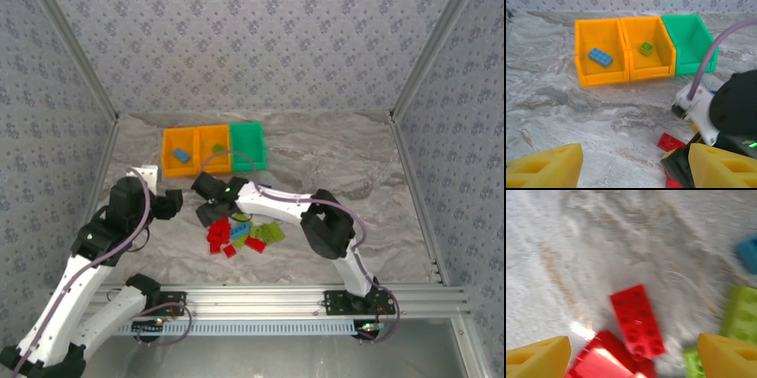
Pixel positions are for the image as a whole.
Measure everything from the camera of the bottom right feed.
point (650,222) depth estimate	0.146 metres
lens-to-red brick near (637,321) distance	0.131 metres
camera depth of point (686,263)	0.145 metres
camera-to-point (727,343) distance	0.075 metres
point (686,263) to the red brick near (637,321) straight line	0.071 metres
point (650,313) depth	0.130 metres
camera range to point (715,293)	0.145 metres
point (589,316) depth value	0.153 metres
